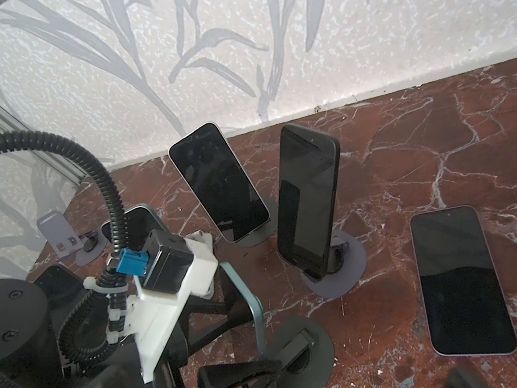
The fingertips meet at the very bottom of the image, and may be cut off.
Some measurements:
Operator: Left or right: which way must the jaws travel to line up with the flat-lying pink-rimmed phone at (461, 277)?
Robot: Aligning the TCP with the flat-lying pink-rimmed phone at (461, 277) requires a shift to the right.
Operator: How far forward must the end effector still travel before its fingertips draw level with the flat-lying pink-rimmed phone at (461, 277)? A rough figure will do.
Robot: Looking down the gripper's axis, the fingertips are behind the flat-lying pink-rimmed phone at (461, 277) by 19 cm.
